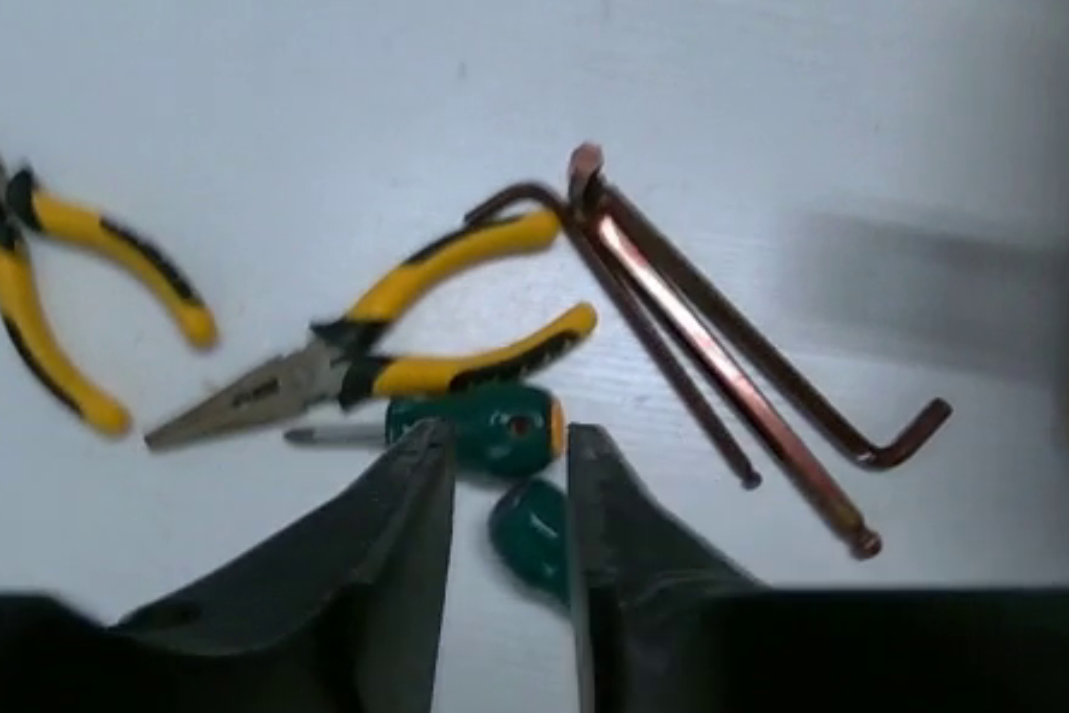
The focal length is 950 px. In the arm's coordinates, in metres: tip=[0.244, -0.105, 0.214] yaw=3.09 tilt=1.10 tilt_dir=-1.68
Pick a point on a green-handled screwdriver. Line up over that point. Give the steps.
Green-handled screwdriver: pixel (509, 425)
Spot straight below the gripper: (468, 499)
Error right in the picture ≈ 0.012 m
Error up in the picture ≈ 0.024 m
Picture right, in the arm's axes = (cos(yaw), sin(yaw)) = (cos(3.09), sin(3.09)) = (-0.999, 0.052)
Picture up, in the arm's axes = (-sin(yaw), cos(yaw)) = (-0.052, -0.999)
Move = error right · picture right + error up · picture up = 0.012 · (-0.999, 0.052) + 0.024 · (-0.052, -0.999) = (-0.013, -0.023) m
Target = tip + move = (0.244, -0.105) + (-0.013, -0.023) = (0.231, -0.128) m
Distance to move = √((-0.013)² + (-0.023)²) = 0.026 m
Lined up to begin with (within 0.02 m)? 0.026 ≥ 0.02, so no
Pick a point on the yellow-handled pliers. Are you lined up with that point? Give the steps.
Yellow-handled pliers: pixel (1, 205)
Spot straight below the gripper: (468, 499)
Error right in the picture ≈ -0.173 m
Error up in the picture ≈ 0.102 m
Picture right, in the arm's axes = (cos(yaw), sin(yaw)) = (cos(3.09), sin(3.09)) = (-0.999, 0.052)
Picture up, in the arm's axes = (-sin(yaw), cos(yaw)) = (-0.052, -0.999)
Move = error right · picture right + error up · picture up = -0.173 · (-0.999, 0.052) + 0.102 · (-0.052, -0.999) = (0.168, -0.111) m
Target = tip + move = (0.244, -0.105) + (0.168, -0.111) = (0.412, -0.216) m
Distance to move = √(0.168² + (-0.111)²) = 0.201 m
Lined up (within 0.02 m)? 0.201 ≥ 0.02, so no
